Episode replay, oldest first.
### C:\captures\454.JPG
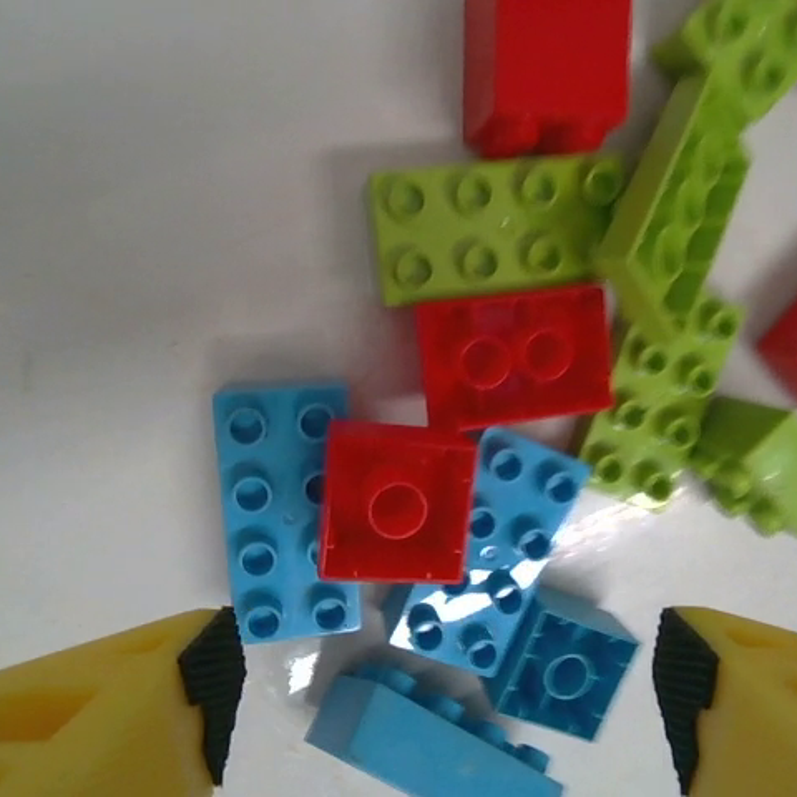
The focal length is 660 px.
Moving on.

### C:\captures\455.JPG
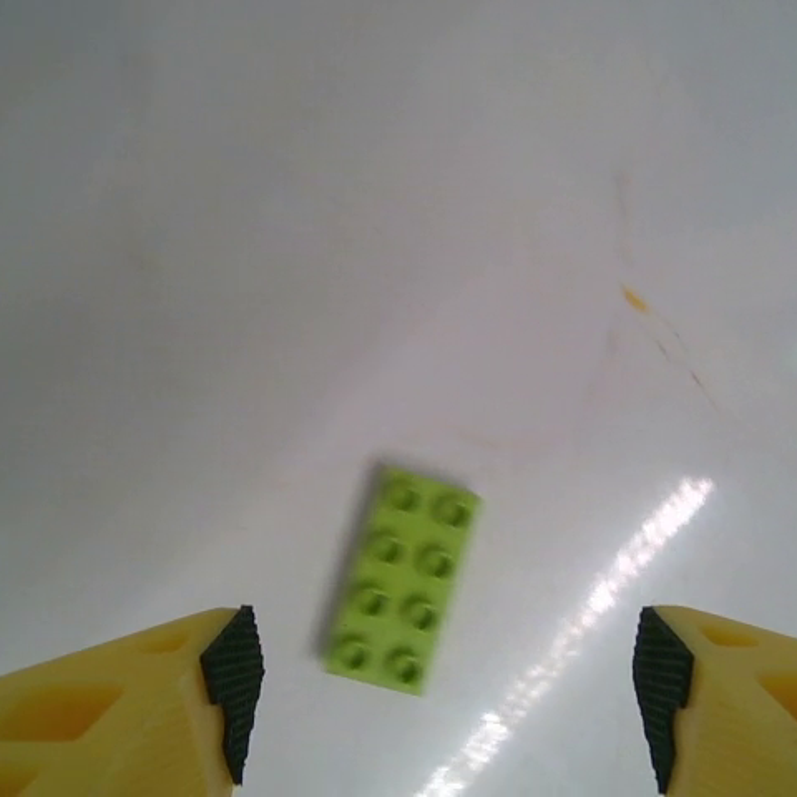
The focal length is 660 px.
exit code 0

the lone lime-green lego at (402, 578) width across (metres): 0.04
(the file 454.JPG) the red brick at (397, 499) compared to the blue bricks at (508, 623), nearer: red brick
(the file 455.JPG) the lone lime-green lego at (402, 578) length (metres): 0.06
